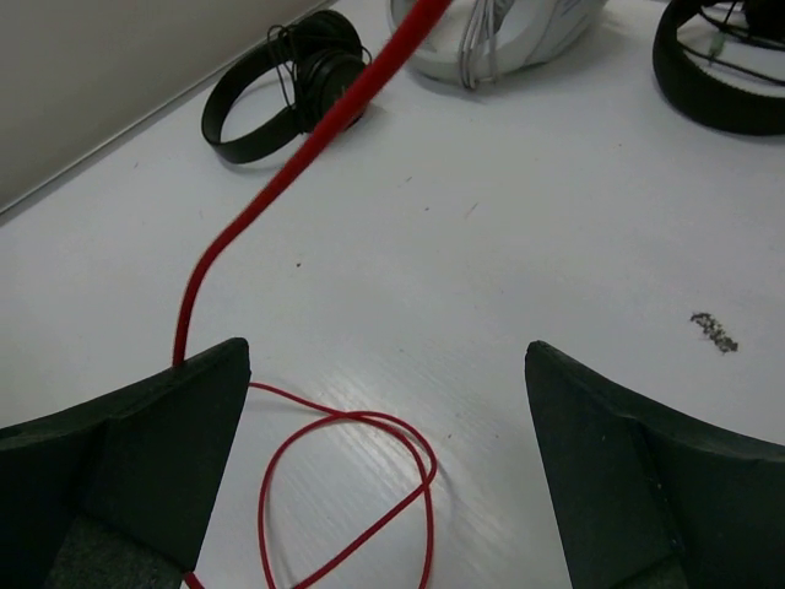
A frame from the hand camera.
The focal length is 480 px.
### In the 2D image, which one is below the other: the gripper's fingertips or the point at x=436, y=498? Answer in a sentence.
The point at x=436, y=498 appears below the gripper's fingertips in the 2D image.

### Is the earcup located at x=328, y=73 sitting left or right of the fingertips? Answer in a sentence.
For alignment with the earcup located at x=328, y=73, the direction of travel is left.

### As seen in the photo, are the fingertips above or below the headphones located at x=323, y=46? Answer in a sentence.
The fingertips appear below the headphones located at x=323, y=46 in the photo.

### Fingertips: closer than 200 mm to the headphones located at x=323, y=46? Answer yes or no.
no

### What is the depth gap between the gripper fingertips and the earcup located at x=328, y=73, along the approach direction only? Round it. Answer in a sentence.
Along the gripper's pointing direction, the earcup located at x=328, y=73 lies ahead of the fingertips by 12 in.

